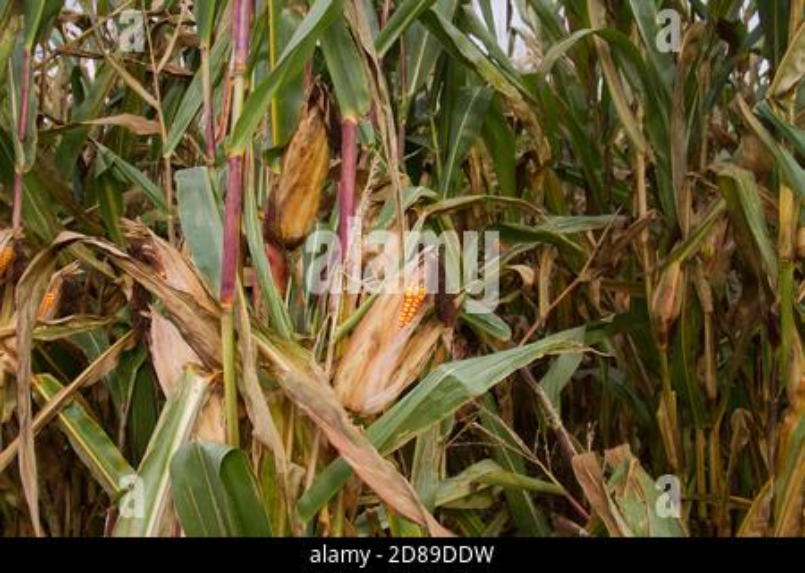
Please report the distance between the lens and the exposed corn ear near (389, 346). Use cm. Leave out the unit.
226.5
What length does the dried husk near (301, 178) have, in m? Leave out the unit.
0.225
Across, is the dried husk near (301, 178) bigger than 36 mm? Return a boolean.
True
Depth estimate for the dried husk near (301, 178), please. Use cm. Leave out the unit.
230.2
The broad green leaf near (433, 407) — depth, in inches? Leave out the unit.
89.1
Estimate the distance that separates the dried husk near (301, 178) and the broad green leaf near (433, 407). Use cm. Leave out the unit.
37.2
